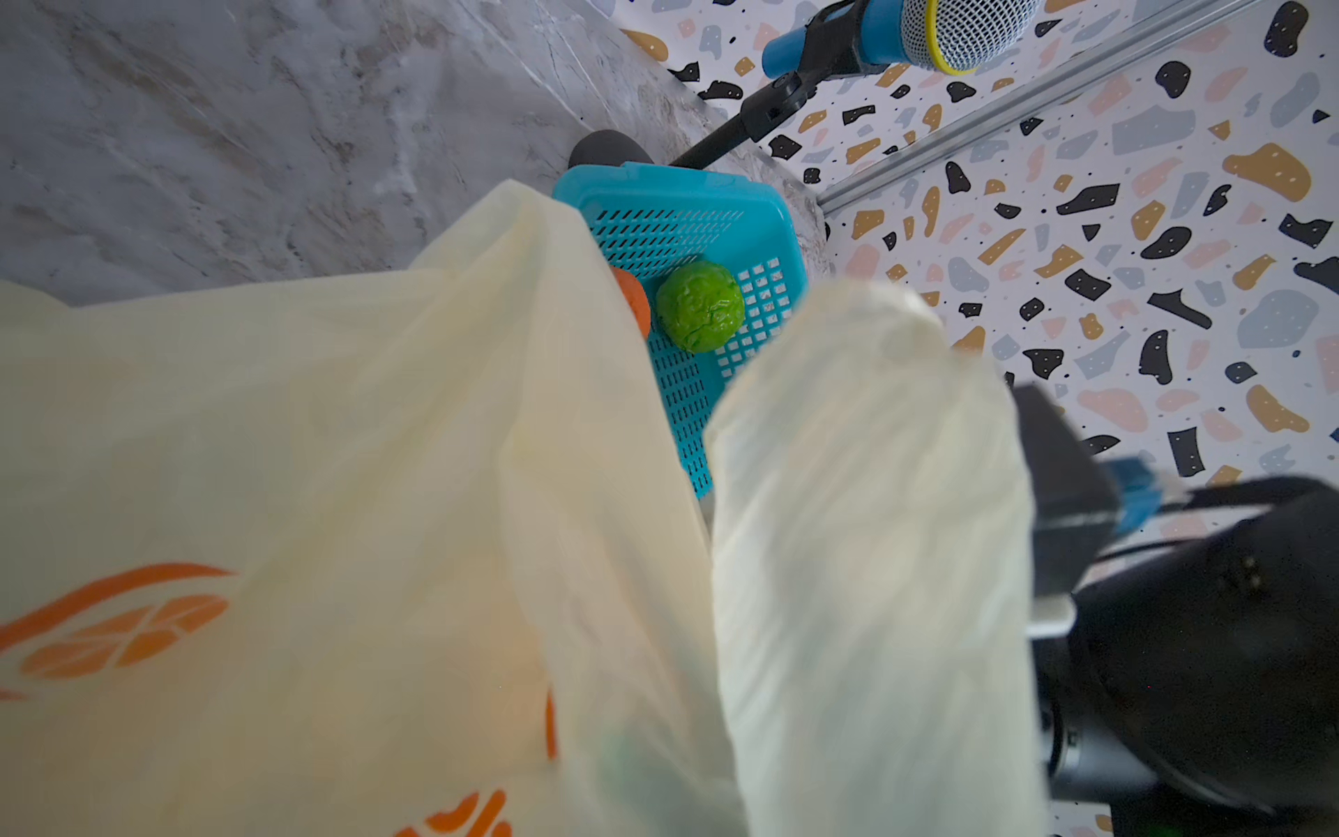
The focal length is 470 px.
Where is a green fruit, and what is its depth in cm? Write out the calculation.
Position in the image: (699, 307)
Edges: (662, 329), (738, 285)
Apparent size = sqrt((738 - 662)**2 + (329 - 285)**2) = 88 px
Real size ~ 7.1 cm
Distance = focal length * real size / apparent size = 470 * 7.1 / 88 = 37.9 cm
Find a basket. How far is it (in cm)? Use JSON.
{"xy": [724, 196], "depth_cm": 32.7}
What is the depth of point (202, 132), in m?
0.205
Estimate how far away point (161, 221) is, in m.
0.192
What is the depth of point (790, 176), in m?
0.709
